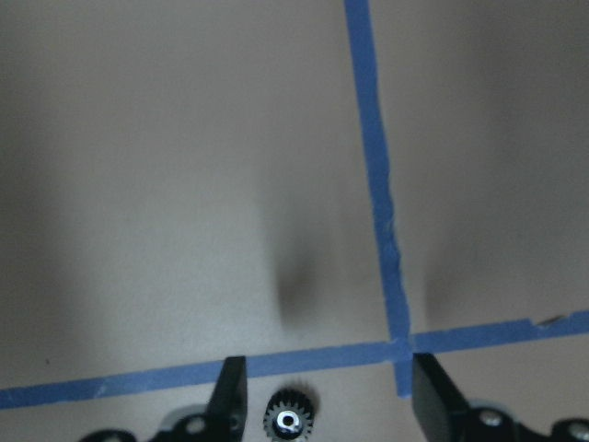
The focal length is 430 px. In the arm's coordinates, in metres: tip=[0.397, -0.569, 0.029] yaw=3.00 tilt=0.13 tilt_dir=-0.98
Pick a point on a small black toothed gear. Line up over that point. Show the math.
Small black toothed gear: at (289, 416)
Spot straight below the gripper: (329, 348)
Error right in the image ≈ -0.018 m
Error up in the image ≈ -0.031 m
Image right, in the arm's axes = (cos(yaw), sin(yaw)) = (cos(3.00), sin(3.00)) = (-0.990, 0.141)
Image up, in the arm's axes = (-sin(yaw), cos(yaw)) = (-0.141, -0.990)
Move = error right * image right + error up * image up = -0.018 * (-0.990, 0.141) + (-0.031) * (-0.141, -0.990) = (0.022, 0.028) m
Target = tip + move = (0.397, -0.569) + (0.022, 0.028) = (0.419, -0.541) m
Distance to move = sqrt(0.022^2 + 0.028^2) = 0.036 m
Lined up to begin with (within 0.02 m)? 0.036 >= 0.02, so no
